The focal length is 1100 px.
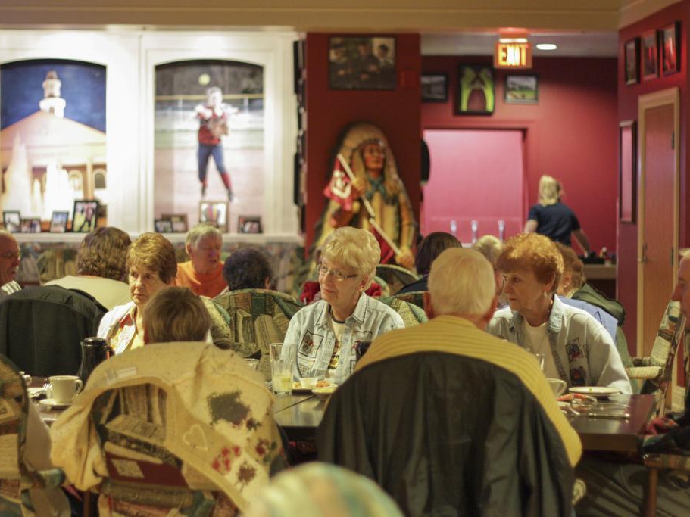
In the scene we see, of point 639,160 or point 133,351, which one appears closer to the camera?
point 133,351

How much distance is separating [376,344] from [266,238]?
335 inches

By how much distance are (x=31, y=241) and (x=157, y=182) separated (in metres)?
1.40

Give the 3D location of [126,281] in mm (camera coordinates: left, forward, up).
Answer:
(1124, 5679, -117)

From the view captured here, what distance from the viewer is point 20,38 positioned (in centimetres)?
1131

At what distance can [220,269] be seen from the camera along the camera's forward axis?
6926 mm

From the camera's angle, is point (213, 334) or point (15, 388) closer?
point (15, 388)

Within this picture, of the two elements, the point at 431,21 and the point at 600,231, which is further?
the point at 600,231

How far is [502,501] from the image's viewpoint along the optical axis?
2547 mm

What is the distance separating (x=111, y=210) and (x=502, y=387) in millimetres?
9217

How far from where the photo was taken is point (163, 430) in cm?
266

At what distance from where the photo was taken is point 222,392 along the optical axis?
2674 mm

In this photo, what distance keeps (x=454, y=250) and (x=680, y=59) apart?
5.92 metres

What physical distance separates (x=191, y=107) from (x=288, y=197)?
4.56ft

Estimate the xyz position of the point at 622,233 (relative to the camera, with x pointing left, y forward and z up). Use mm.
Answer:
(-2415, 9579, 217)

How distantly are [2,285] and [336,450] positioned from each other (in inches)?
133

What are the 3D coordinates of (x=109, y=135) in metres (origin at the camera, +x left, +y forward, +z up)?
(2.42, 11.31, 1.26)

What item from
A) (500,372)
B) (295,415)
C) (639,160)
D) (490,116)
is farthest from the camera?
(490,116)

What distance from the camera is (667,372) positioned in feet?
15.2

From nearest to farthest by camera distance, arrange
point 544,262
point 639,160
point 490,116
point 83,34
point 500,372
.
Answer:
point 500,372 → point 544,262 → point 639,160 → point 83,34 → point 490,116

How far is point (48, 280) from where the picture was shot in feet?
30.4

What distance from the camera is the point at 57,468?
3.11 metres

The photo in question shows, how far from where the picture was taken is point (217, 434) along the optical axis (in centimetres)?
266
